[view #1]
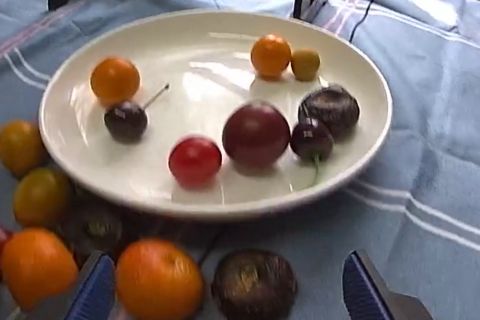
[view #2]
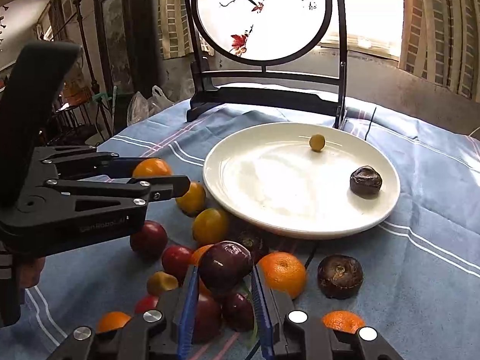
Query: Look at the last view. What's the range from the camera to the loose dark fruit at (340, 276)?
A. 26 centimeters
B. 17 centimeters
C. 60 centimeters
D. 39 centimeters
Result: B
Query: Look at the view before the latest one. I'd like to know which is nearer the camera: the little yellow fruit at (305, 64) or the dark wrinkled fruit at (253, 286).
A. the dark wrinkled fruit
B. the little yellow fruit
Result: A
